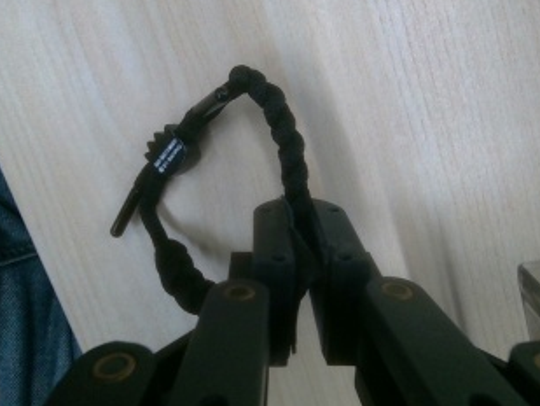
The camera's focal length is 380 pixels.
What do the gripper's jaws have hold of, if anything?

They are pinching a braided black cord loop.

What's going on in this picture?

A black gripper holds a looped, braided black cord with a small label over a pale wood-grain surface, with some blue denim at the left edge.

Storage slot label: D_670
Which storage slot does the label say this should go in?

The label says it should go in slot D_670.

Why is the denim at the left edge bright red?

It's blue, not red.

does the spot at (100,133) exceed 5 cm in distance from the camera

Yep.

